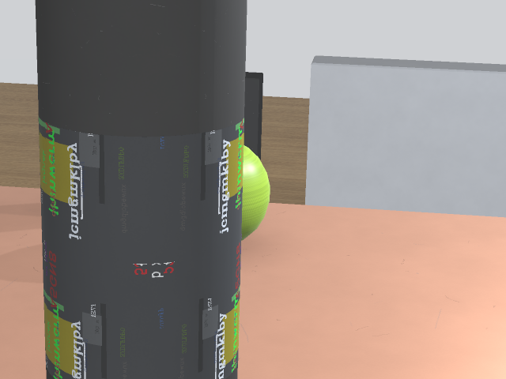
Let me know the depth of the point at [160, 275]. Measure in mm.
Maybe 445 mm.
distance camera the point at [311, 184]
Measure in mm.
2728 mm from the camera.
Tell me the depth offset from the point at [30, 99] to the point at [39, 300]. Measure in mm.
Estimated -4346 mm.
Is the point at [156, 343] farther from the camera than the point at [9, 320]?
No.
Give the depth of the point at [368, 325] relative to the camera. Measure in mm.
Maybe 642 mm.
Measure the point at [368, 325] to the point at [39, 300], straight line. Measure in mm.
It's about 201 mm.
